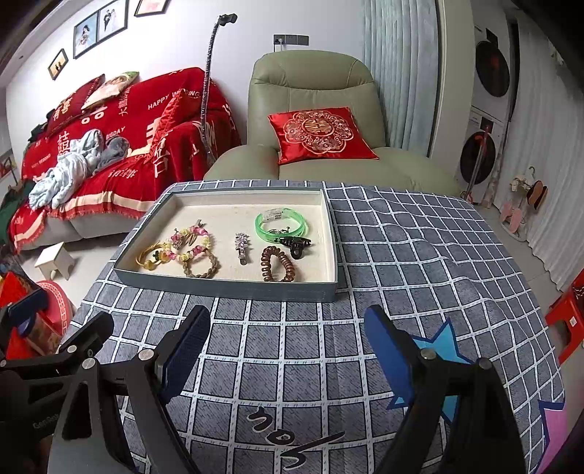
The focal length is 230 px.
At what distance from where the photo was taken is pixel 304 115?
0.920m

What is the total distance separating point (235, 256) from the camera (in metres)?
0.301

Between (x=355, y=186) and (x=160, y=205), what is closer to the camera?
(x=160, y=205)

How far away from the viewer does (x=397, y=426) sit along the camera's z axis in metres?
0.136

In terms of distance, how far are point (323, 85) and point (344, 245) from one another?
1145mm

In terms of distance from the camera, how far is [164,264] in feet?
0.952

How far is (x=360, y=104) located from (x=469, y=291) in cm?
118.7

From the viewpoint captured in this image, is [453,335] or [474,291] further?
[474,291]

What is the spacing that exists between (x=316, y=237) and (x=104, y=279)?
0.340 meters

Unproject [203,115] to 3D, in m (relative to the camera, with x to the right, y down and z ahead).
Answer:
(-0.319, -0.519, 0.718)

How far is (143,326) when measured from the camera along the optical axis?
0.710 feet

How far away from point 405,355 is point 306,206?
1.145 feet

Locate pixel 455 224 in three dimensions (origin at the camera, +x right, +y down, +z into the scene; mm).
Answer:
(346, -51, 362)

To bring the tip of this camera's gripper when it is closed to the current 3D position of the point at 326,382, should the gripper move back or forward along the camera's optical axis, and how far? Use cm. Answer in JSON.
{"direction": "forward", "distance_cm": 4.9}

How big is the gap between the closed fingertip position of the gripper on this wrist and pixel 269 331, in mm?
106

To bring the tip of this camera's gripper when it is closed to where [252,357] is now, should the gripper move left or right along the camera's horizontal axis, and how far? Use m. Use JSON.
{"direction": "left", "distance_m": 0.034}

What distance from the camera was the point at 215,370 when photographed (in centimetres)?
18.7

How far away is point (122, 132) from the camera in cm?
111.4

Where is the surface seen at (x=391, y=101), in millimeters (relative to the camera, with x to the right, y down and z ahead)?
(625, -874, 1012)

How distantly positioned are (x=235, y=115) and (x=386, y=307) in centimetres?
162.8

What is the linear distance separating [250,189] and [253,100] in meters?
0.974

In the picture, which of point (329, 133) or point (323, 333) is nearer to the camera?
point (323, 333)

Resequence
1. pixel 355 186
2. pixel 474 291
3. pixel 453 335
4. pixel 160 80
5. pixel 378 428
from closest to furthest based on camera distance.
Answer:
pixel 378 428
pixel 453 335
pixel 474 291
pixel 355 186
pixel 160 80

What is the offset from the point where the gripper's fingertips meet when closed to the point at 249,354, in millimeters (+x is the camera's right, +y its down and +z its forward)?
(-37, 67, 72)

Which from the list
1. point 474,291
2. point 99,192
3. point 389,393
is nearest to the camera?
point 389,393

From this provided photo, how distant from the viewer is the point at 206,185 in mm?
475

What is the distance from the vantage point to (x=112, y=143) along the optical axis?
1.043 meters
